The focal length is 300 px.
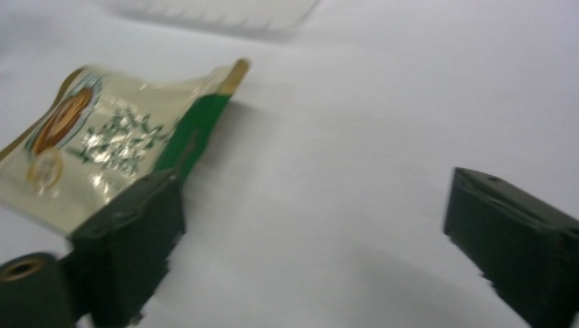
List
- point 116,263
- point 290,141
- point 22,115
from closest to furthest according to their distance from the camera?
point 116,263, point 290,141, point 22,115

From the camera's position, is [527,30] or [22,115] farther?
[22,115]

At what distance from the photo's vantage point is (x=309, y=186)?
0.543ft

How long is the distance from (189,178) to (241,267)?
6.6cm

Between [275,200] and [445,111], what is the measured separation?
0.115 meters

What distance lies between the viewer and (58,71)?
0.903ft

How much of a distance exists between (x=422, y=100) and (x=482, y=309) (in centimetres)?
11.8

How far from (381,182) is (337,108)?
0.059m

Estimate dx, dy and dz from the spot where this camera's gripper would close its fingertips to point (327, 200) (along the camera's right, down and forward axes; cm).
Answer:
(1.2, 1.3, 4.7)

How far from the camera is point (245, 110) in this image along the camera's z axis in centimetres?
20.6

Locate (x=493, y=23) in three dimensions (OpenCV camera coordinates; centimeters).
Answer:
(14.6, -10.0, 21.1)

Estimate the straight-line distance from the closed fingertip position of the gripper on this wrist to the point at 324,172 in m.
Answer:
0.058

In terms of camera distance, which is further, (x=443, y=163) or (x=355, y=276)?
(x=443, y=163)

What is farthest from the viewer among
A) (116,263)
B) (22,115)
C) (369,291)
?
(22,115)

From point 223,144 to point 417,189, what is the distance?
11.9cm

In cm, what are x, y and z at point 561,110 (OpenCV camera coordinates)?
(15.2, -3.0, 16.5)

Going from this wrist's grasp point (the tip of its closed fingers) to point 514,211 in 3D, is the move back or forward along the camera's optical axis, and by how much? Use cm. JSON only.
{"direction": "back", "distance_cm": 4.5}

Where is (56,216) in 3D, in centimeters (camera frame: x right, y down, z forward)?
(-14.2, 3.2, 18.0)

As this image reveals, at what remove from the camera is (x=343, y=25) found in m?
0.239

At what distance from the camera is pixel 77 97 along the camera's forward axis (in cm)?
21.4

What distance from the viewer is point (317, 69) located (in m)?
0.216

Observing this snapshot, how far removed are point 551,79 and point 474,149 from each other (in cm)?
7.2

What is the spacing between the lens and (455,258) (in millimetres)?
134

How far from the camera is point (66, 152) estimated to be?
0.627 feet

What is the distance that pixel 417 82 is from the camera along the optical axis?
19.3 centimetres

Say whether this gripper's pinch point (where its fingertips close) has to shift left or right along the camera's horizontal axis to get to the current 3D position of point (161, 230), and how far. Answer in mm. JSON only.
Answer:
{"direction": "left", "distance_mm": 42}

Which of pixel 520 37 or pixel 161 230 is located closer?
pixel 161 230
